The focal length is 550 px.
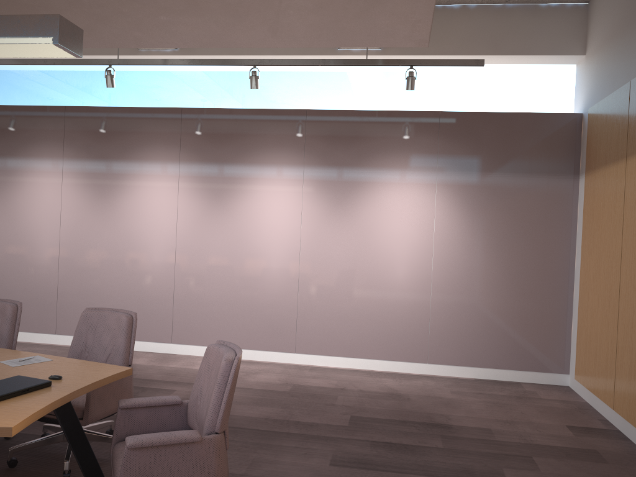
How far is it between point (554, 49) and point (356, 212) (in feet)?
9.38

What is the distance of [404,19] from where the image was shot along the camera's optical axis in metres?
3.85

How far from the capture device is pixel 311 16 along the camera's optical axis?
3.88 m

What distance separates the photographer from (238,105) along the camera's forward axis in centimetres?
702

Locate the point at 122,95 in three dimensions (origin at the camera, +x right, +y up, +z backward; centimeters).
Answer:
(-258, 188, -724)

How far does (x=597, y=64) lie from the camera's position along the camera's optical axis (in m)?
5.73

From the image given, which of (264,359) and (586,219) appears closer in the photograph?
(586,219)

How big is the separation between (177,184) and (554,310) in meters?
4.67

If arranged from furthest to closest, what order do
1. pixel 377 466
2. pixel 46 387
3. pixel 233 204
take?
1. pixel 233 204
2. pixel 377 466
3. pixel 46 387

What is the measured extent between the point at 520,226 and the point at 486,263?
1.83ft

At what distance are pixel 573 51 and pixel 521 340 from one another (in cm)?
328

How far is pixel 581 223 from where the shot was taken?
600 centimetres

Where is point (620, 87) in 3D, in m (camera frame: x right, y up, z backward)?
(2.79, 1.39, -5.08)

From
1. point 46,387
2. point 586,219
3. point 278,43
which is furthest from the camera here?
point 586,219

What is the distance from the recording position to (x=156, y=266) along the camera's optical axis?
683 cm

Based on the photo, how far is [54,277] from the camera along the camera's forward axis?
277 inches

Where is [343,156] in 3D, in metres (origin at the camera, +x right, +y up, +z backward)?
(0.30, 0.96, -6.50)

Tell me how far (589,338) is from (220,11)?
4.63 meters

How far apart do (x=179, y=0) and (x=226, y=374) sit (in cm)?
254

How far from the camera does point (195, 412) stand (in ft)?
9.72

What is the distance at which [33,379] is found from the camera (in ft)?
9.02

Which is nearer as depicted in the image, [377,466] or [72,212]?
[377,466]

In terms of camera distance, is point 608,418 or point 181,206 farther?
point 181,206
